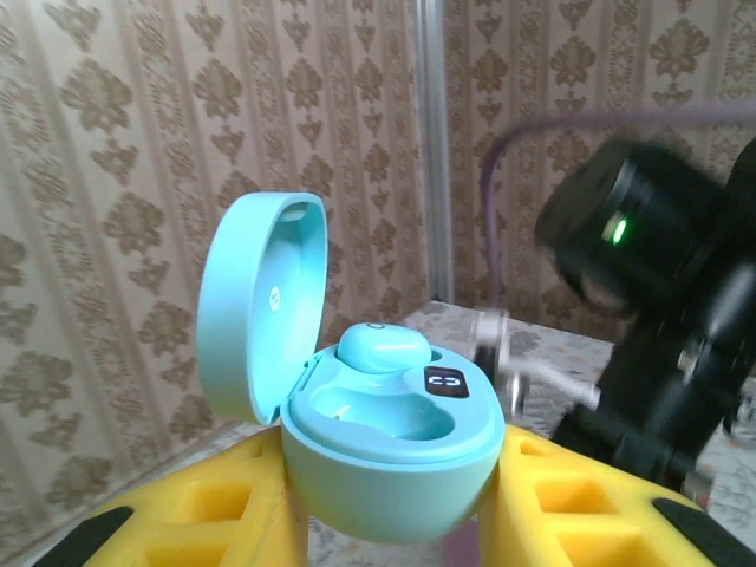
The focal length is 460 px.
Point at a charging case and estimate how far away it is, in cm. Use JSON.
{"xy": [392, 419], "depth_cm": 8.4}
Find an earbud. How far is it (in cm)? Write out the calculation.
Location: (371, 347)
Edges: (337, 349), (430, 349)
Apparent size = 430 - 337 = 93 px
True size ≈ 2.0 cm
Distance = focal length × true size / apparent size = 460 × 2.0 / 93 = 9.9 cm
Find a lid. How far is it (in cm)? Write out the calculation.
Location: (266, 229)
Edges: (244, 419), (277, 192)
Apparent size = √((277 - 244)² + (419 - 192)²) = 229 px
True size ≈ 3.7 cm
Distance = focal length × true size / apparent size = 460 × 3.7 / 229 = 7.4 cm
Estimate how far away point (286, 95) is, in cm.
65.0
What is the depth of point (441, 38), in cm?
82.3
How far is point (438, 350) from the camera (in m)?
0.107
